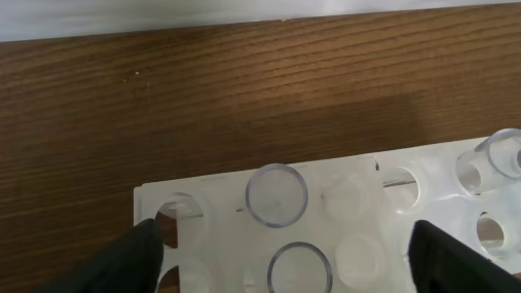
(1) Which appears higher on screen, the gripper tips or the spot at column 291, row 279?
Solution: The gripper tips are higher in the camera image.
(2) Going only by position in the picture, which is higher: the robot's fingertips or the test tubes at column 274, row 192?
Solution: In the picture, the test tubes at column 274, row 192 appears higher than the robot's fingertips.
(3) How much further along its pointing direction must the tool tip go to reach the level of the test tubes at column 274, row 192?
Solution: Around 3.0 centimeters forward.
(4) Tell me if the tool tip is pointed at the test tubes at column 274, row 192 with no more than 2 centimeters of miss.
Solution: yep
